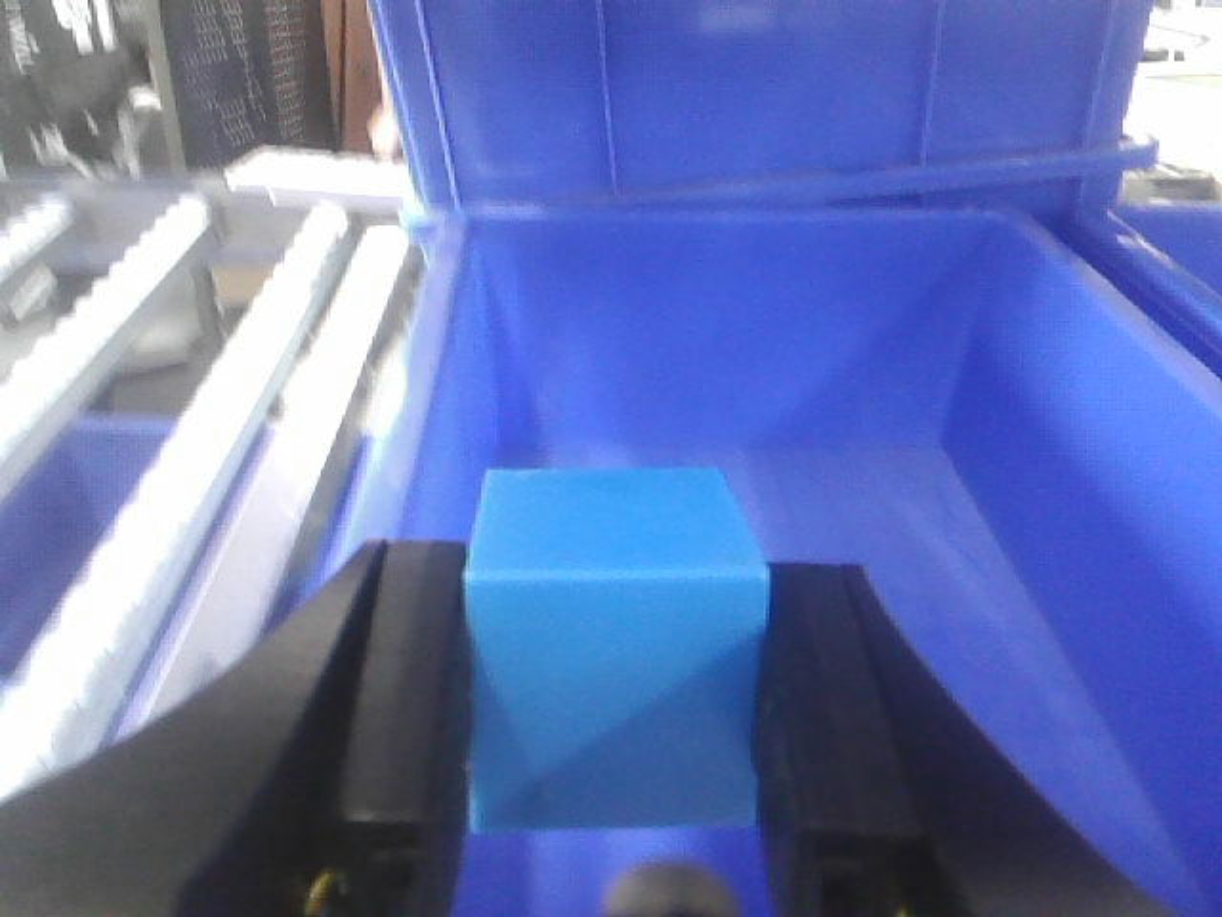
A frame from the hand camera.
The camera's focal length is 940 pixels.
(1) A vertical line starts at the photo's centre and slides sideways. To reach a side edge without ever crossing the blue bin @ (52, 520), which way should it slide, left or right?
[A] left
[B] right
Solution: B
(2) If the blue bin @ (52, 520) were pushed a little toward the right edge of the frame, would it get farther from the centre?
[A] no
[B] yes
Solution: A
